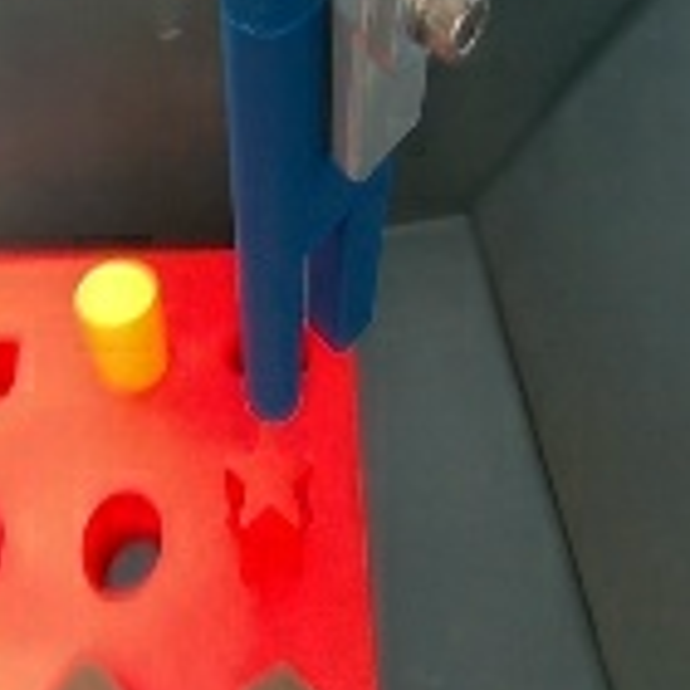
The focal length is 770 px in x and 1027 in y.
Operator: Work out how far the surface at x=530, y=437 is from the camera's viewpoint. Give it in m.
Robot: 0.434 metres, roughly.
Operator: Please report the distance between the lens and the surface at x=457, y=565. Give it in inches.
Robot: Depth: 15.9 inches.
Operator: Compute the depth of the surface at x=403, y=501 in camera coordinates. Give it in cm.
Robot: The depth is 41.3 centimetres.
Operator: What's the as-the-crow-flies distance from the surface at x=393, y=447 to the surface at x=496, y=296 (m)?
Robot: Looks like 0.098 metres.
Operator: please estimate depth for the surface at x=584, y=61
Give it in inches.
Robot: About 17.3 inches.
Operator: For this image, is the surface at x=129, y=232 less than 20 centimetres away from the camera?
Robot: no
